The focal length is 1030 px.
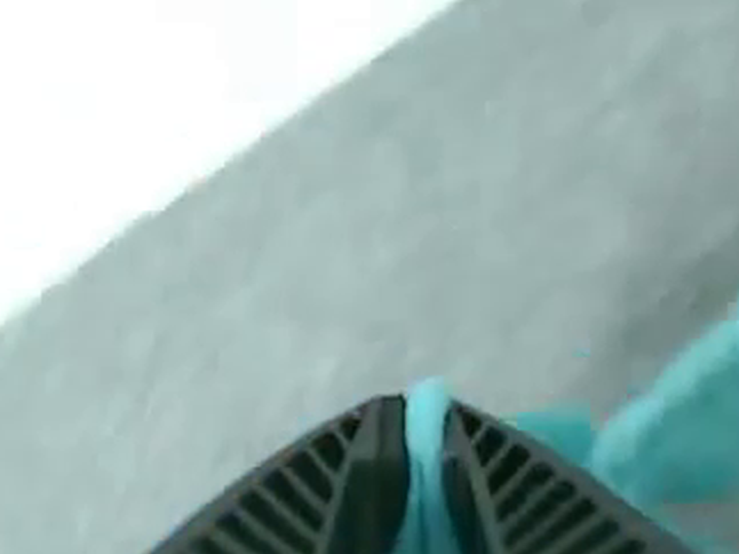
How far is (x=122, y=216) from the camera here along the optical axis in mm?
487

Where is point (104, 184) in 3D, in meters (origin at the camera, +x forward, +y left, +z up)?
(0.483, 0.120, 0.042)

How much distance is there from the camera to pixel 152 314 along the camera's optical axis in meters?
0.46

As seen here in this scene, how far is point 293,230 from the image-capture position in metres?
0.44

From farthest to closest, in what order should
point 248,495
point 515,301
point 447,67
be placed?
point 447,67, point 515,301, point 248,495

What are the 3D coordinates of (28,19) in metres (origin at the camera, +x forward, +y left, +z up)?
(0.418, 0.132, 0.101)

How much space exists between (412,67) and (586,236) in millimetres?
124

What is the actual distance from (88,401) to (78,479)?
33mm

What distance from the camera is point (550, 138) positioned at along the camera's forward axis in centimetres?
40.4

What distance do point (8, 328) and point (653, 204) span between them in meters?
0.30

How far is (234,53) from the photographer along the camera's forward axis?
457mm

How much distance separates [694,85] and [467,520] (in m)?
0.31

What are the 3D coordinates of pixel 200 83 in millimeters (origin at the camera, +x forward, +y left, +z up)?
(463, 74, 85)

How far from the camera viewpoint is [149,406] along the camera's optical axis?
44.0cm

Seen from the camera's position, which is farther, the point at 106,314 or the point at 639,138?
the point at 106,314

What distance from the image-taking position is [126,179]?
1.584 ft

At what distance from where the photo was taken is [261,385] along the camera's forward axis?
0.42m

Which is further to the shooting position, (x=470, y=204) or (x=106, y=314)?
(x=106, y=314)

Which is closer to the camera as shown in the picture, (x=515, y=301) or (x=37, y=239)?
(x=515, y=301)

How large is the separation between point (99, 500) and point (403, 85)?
0.21m

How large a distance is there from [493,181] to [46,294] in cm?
21.9

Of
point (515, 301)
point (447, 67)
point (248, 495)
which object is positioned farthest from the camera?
point (447, 67)

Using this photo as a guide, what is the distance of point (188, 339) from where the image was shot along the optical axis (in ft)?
1.46
